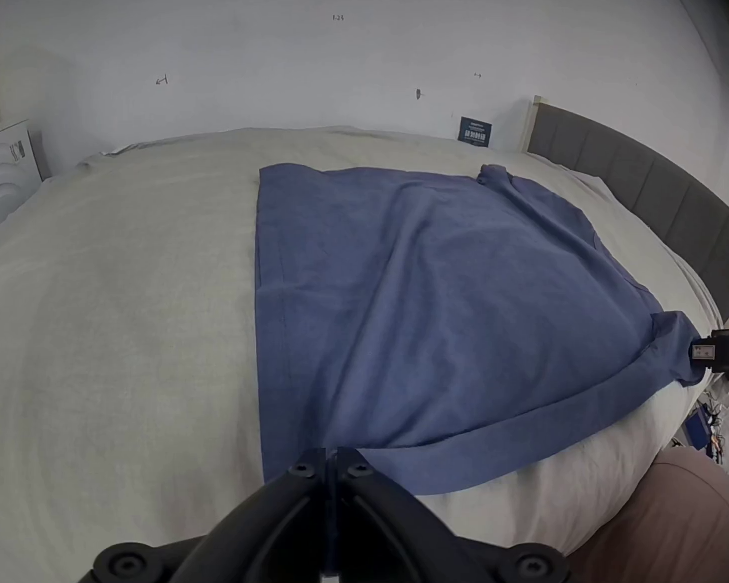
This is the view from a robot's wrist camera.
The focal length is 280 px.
the point at <133, 345> depth (centimetres) ... 15.8
farther of the point at <315, 261> and the point at <517, 197> ... point at <517, 197>
the point at <334, 334> camera range (centimetres) ... 19.1
depth margin the point at <323, 166> over the point at <119, 432> (centimetres) ... 35.9
